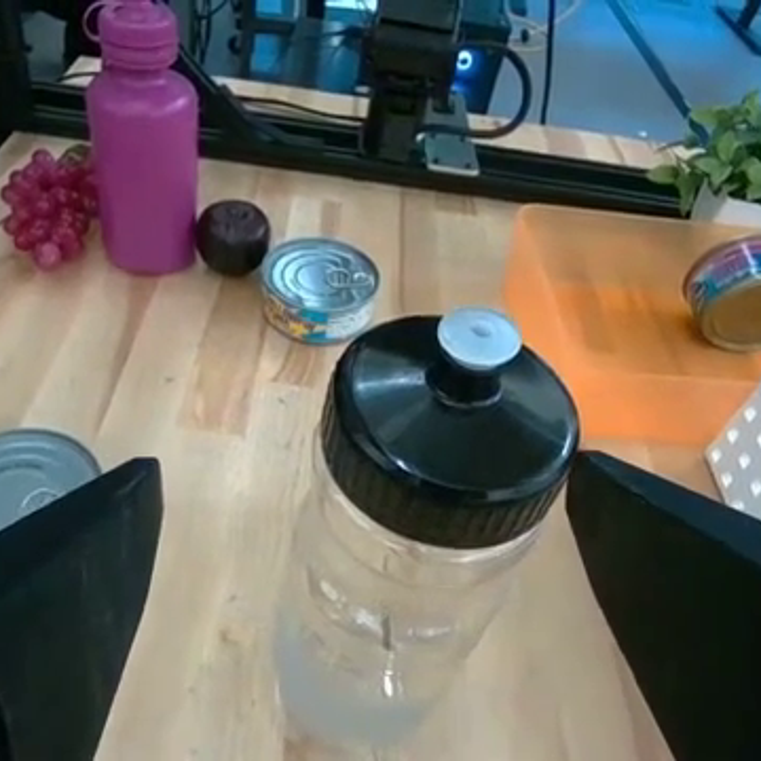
### how should u move the fingers to reach the pink bottle @ (140, 149) (side, height, depth)
Answer in cm. Leave out the unit. Use signs: + is left and down and forward.
[12.6, -3.5, 37.6]

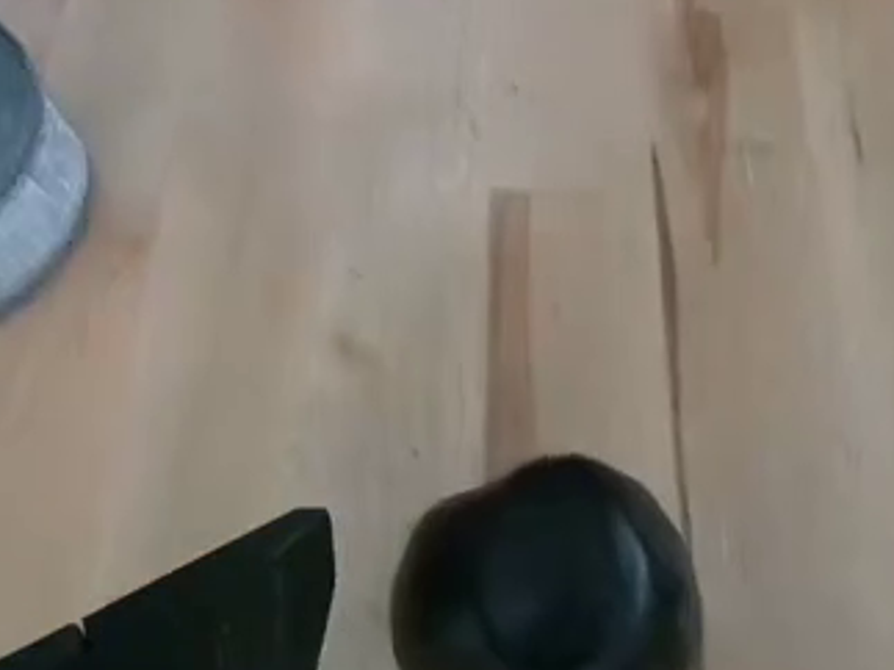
### how should u move the fingers to reach the dark round fruit @ (541, 635) (side, height, depth)
Answer in cm. Leave out the unit. Use signs: + is left and down and forward.
[1.4, 2.9, 2.4]

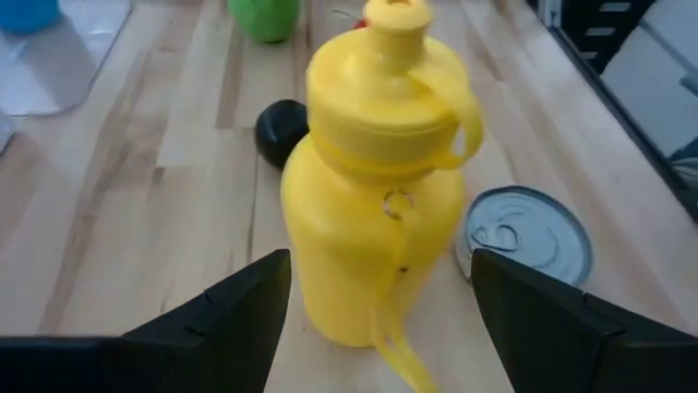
### how should u move the fingers to reach the bottle @ (371, 207) (side, height, depth)
Answer in cm. Leave out the unit. Use signs: + is left and down and forward.
[0.4, -1.3, 1.2]

